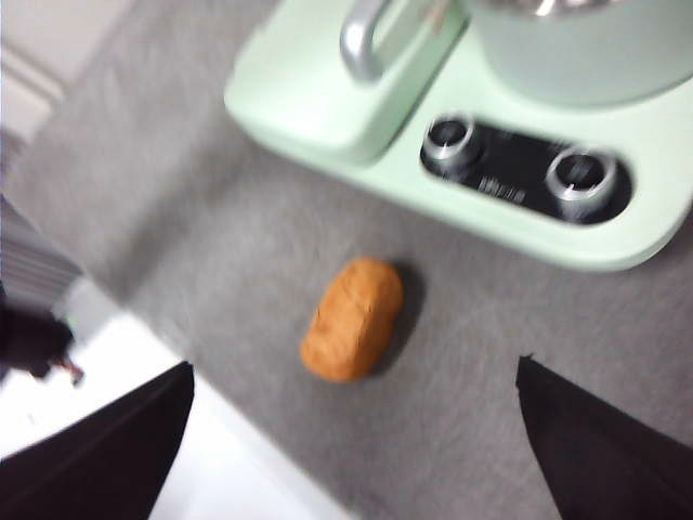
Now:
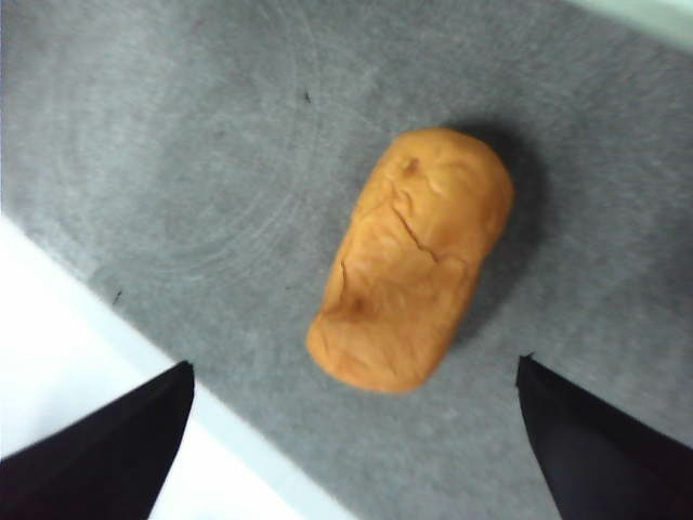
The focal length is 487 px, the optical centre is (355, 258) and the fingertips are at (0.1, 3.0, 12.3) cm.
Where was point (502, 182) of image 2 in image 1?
[396, 282]
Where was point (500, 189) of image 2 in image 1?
[395, 284]
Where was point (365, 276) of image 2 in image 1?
[328, 314]
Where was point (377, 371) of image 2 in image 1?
[330, 357]
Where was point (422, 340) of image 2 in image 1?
[351, 341]
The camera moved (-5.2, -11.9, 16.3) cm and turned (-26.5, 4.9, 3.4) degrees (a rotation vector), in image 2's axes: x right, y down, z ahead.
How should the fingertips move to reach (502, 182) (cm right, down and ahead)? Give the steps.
In image 1: (396, 282)
Lens distortion: small
Without the rotation = (396, 282) rotated by (26.5, -4.9, -3.4) degrees = (350, 43)
Shift in x = 350 - 502 = -152 px
Pixels from centre = 350 - 355 = -5 px
Depth = (focal length * move right - pixels from centre * move ahead) / shift = (487 * (-5.2) - (-5) * 16.3) / (-152) = (-2532.4 - (-81.5)) / (-152) = -2450.9 / (-152) = 16.1 cm
Right of the camera = (x - centre x) * depth / focal length = (502 - 355) * 16.1 / 487 = 4.9 cm
Down from the camera = (y - centre y) * depth / focal length = (182 - 258) * 16.1 / 487 = -2.5 cm
Offset = (right, down, depth) - fingertips = (4.9, -2.5, 16.1) - (0.1, 3.0, 12.3) = (4.8, -5.5, 3.8) cm
Is that point where the fingertips would close? no
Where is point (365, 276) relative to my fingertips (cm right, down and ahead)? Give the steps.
In image 1: (328, 314)
Lens distortion: small
Without the rotation = (328, 314) rotated by (26.5, -4.9, -3.4) degrees = (279, 84)
Shift in y = 84 - 276 = -192 px
Pixels from centre = 84 - 258 = -174 px
Depth = (focal length * move down - pixels from centre * move ahead) / shift = (487 * (-11.9) - (-174) * 16.3) / (-192) = (-5795.3 - (-2836.2)) / (-192) = -2959.1 / (-192) = 15.4 cm
Right of the camera = (x - centre x) * depth / focal length = (365 - 355) * 15.4 / 487 = 0.3 cm
Down from the camera = (y - centre y) * depth / focal length = (276 - 258) * 15.4 / 487 = 0.6 cm
Offset = (right, down, depth) - fingertips = (0.3, 0.6, 15.4) - (0.1, 3.0, 12.3) = (0.2, -2.4, 3.1) cm
Is that point where the fingertips would close? no
